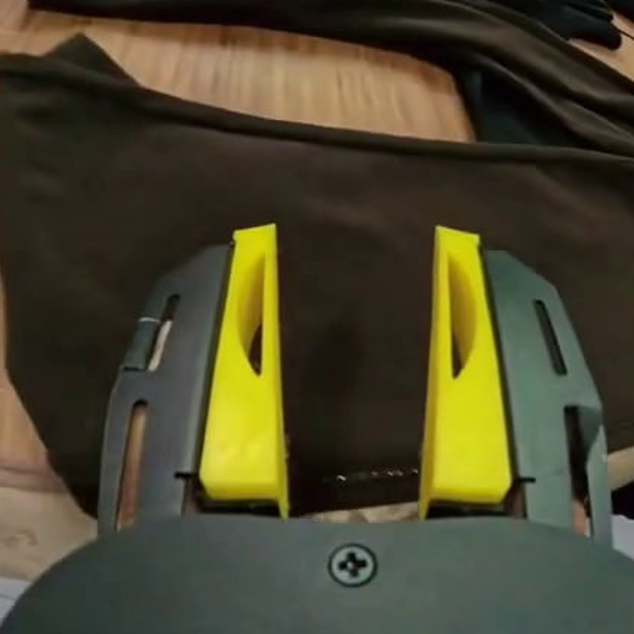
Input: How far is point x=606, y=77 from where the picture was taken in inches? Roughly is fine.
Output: approximately 18 inches
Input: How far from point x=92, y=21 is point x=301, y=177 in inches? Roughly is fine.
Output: approximately 11 inches
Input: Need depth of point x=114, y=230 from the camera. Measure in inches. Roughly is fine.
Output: approximately 9 inches
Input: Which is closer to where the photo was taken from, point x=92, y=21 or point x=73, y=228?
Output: point x=73, y=228
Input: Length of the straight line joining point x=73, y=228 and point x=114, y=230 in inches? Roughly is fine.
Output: approximately 1 inch
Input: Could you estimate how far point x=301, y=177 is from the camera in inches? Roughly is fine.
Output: approximately 11 inches
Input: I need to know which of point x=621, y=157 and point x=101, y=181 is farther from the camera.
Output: point x=621, y=157
